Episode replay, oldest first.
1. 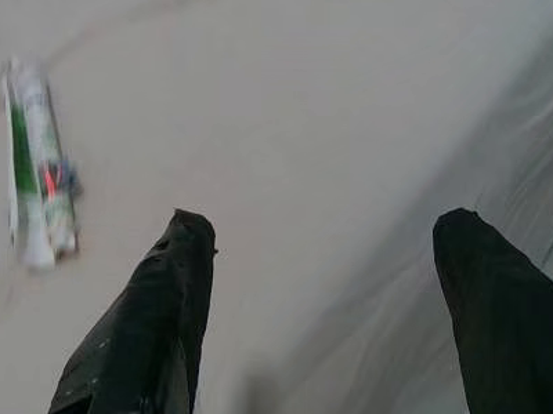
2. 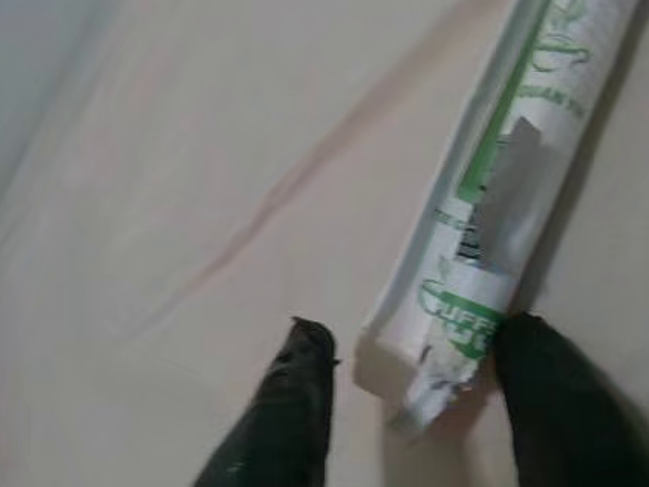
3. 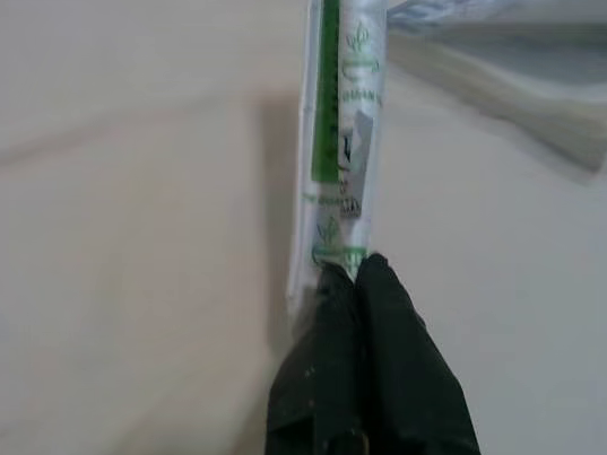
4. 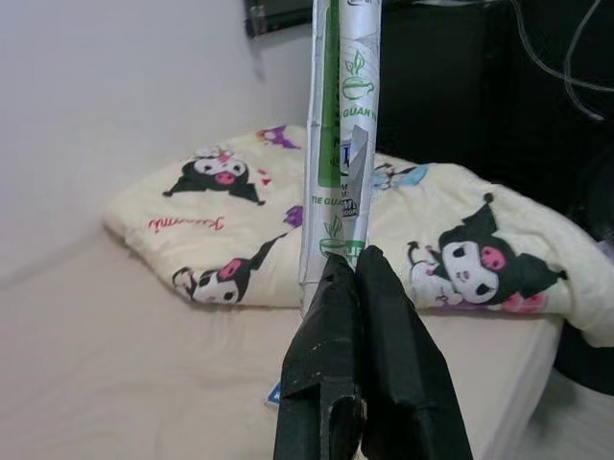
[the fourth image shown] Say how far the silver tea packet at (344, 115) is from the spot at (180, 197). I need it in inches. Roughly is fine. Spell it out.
thirty-one inches
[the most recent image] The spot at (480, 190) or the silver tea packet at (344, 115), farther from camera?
the spot at (480, 190)
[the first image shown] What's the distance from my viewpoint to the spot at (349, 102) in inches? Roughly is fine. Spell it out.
eleven inches
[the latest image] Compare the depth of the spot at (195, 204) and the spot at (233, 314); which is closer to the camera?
the spot at (233, 314)
